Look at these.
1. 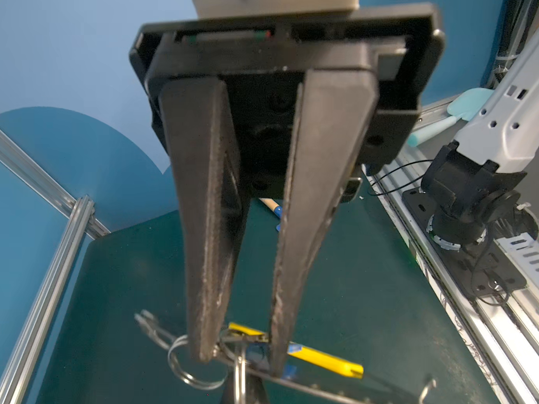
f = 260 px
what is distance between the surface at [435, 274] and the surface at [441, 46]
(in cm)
about 42.2 centimetres
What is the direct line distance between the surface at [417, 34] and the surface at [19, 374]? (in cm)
about 61.5 centimetres
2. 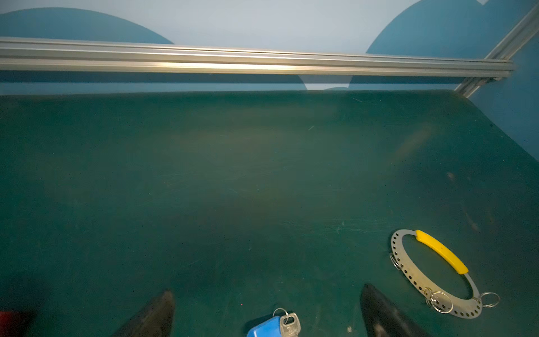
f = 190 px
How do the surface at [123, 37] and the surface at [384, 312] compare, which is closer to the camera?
the surface at [384, 312]
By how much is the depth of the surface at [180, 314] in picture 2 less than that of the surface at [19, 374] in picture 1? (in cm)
15.0 centimetres
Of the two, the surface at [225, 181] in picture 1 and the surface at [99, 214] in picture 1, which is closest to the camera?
the surface at [225, 181] in picture 1
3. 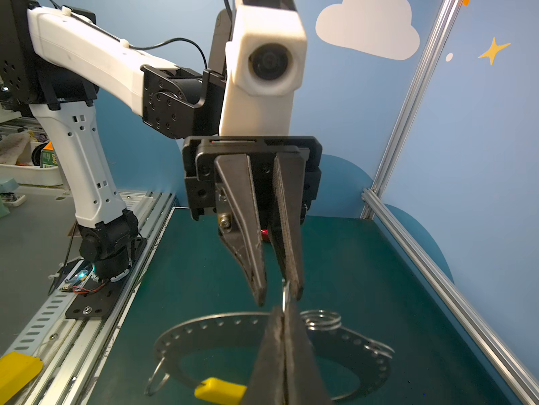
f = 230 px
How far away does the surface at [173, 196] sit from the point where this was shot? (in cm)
about 79.4 centimetres
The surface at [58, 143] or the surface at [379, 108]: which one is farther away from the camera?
the surface at [379, 108]
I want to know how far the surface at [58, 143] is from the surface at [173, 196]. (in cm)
about 45.0 centimetres
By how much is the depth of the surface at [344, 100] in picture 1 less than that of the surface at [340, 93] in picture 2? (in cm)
40.7 centimetres
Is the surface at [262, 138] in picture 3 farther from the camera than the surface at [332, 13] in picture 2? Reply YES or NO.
NO
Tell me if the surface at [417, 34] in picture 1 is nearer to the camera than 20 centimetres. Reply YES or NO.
YES
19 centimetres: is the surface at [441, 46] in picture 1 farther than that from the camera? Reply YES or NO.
NO
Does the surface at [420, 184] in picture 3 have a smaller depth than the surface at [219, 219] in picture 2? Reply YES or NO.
NO
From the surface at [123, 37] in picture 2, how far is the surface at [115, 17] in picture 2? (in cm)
about 2.6 centimetres
